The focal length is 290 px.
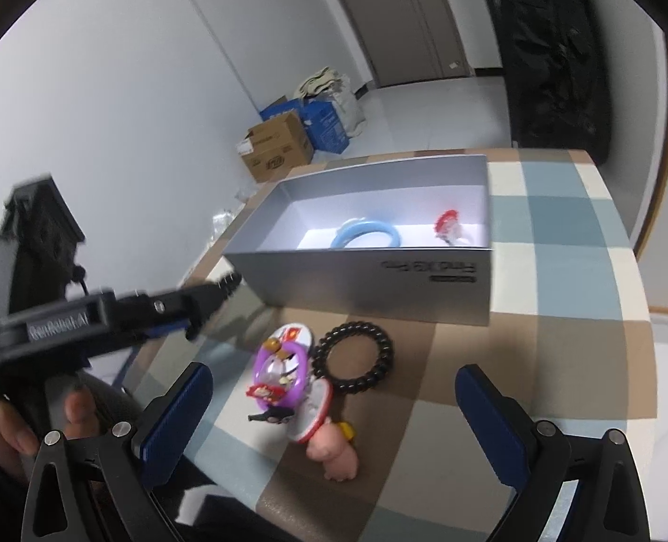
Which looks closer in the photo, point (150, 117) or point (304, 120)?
point (150, 117)

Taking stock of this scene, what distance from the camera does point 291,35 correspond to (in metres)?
1.384

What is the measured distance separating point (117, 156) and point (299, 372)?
1058mm

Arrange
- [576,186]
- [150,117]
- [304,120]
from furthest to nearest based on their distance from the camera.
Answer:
[304,120] > [150,117] > [576,186]

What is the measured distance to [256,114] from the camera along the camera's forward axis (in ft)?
4.183

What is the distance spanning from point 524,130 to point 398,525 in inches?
22.21

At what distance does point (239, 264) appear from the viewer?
0.697ft

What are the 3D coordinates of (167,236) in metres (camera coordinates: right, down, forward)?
(-0.635, -0.138, 0.976)

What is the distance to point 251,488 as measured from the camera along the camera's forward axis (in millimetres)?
134

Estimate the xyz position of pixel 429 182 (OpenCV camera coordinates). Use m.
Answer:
(0.072, -0.068, 0.207)

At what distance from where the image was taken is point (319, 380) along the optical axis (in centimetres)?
15.9

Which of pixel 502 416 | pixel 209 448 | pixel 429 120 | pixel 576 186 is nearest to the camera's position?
pixel 502 416

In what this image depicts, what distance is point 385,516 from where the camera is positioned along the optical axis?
0.337 ft

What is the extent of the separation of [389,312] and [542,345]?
99 mm

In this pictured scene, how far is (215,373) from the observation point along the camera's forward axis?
8.30 inches

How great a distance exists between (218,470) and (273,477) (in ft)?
0.146

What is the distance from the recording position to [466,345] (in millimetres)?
153

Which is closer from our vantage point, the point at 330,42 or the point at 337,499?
the point at 337,499

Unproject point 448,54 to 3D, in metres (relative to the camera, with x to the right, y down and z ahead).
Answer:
(0.902, -1.747, 1.718)

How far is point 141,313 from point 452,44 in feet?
8.428

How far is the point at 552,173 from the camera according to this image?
21.5cm

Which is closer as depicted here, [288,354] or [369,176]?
[288,354]
